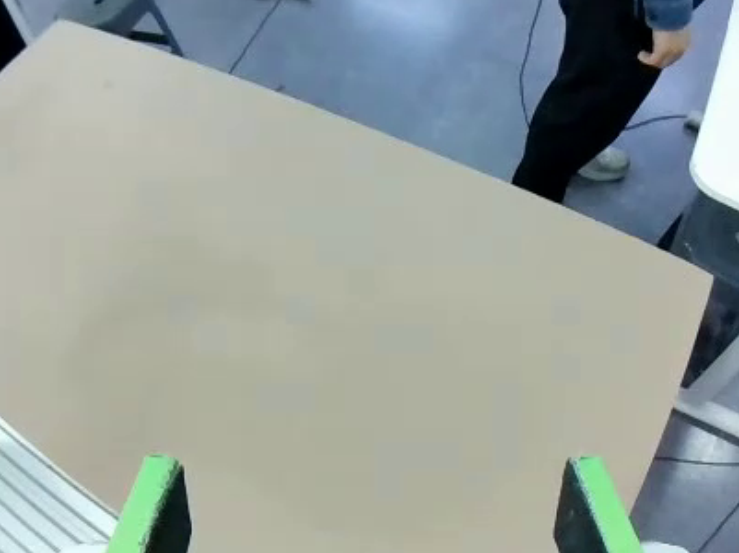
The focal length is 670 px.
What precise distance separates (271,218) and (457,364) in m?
0.304

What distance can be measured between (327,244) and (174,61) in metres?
0.455

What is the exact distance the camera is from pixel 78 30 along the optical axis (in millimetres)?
1100

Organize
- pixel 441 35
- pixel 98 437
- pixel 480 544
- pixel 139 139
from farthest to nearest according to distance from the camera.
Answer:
pixel 441 35 → pixel 139 139 → pixel 98 437 → pixel 480 544

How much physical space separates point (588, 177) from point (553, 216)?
1.210m

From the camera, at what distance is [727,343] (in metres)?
1.445

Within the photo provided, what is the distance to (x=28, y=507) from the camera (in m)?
0.814

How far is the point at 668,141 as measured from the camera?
201.1 centimetres

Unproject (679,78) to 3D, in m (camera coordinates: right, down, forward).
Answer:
(1.111, -0.714, 2.157)

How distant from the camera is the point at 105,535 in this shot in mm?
796

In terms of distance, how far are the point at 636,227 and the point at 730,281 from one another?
1.974 ft

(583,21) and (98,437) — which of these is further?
(583,21)

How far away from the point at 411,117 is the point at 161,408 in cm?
158.2

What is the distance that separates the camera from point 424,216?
2.757 feet

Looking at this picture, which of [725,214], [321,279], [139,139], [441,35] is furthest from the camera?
[441,35]

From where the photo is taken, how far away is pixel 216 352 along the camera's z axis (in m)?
0.763

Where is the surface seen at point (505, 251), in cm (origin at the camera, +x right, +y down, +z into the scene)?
(16.7, -3.1, 80.9)

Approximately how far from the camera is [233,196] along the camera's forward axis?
0.874 m

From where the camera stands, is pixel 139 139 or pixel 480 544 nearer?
pixel 480 544

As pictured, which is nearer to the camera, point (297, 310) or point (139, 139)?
point (297, 310)

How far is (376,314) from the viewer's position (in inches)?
30.53

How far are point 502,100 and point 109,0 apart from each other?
1.326 meters

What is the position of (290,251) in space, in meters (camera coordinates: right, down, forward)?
(-0.098, -0.031, 0.825)
